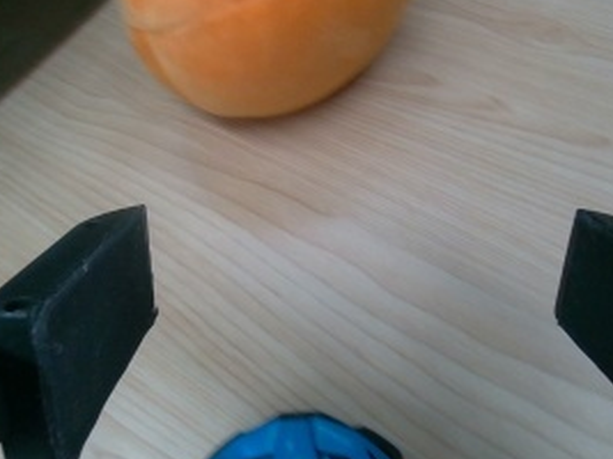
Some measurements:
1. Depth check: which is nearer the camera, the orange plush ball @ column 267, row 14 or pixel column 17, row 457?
pixel column 17, row 457
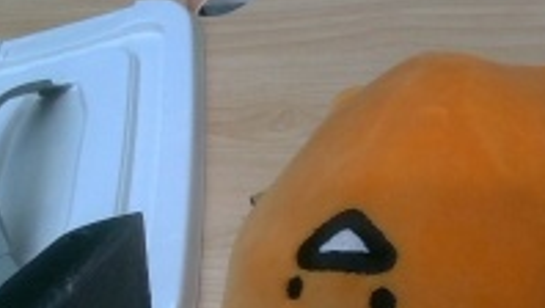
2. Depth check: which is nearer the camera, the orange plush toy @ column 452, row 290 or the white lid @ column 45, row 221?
orange plush toy
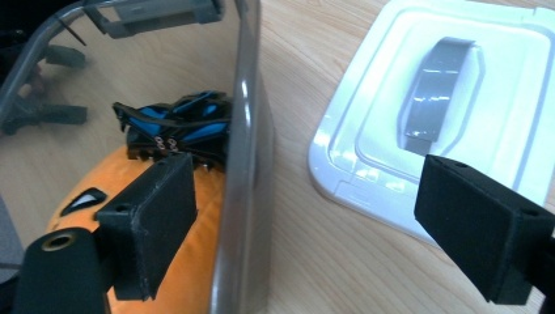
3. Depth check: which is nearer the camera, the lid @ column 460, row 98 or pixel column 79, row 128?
lid @ column 460, row 98
